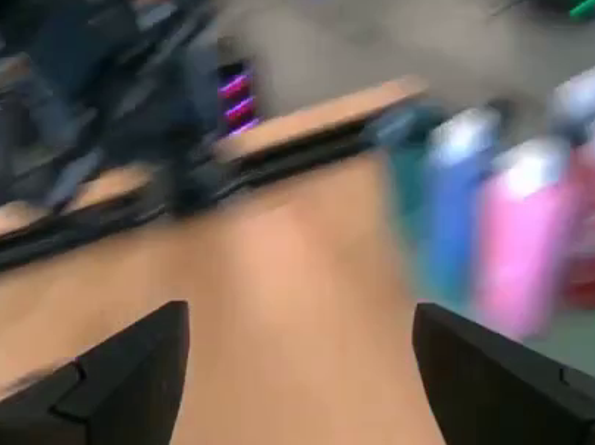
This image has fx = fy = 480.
In which horizontal direction in the image should the gripper be moved to line up with the white cap at (464,135)?
A) right
B) left
A
Horizontally in the image, which side of the pink bottle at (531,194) is the gripper on?
A) left
B) right
A
